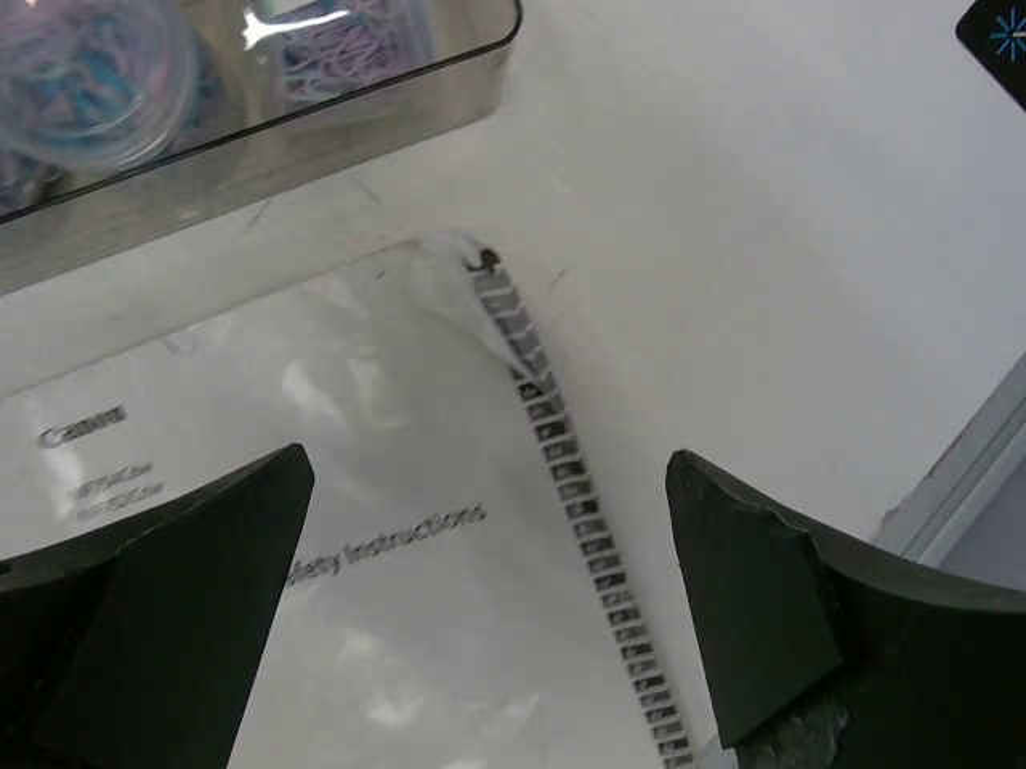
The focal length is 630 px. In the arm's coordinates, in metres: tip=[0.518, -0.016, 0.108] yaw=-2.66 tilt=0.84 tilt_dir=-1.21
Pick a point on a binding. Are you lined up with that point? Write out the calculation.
Binding: at (561, 481)
Going straight down, the gripper lands at: (465, 425)
Gap right in the picture ≈ 0.037 m
Gap up in the picture ≈ -0.022 m
Picture right, in the arm's axes = (cos(yaw), sin(yaw)) = (cos(-2.66), sin(-2.66)) = (-0.886, -0.463)
Picture up, in the arm's axes = (-sin(yaw), cos(yaw)) = (0.463, -0.886)
Move = gap right × picture right + gap up × picture up = 0.037 × (-0.886, -0.463) + (-0.022) × (0.463, -0.886) = (-0.043, 0.002) m
Target = tip + move = (0.518, -0.016) + (-0.043, 0.002) = (0.475, -0.014) m
Distance to move = √((-0.043)² + 0.002²) = 0.043 m
Lined up (within 0.02 m)? 0.043 ≥ 0.02, so no
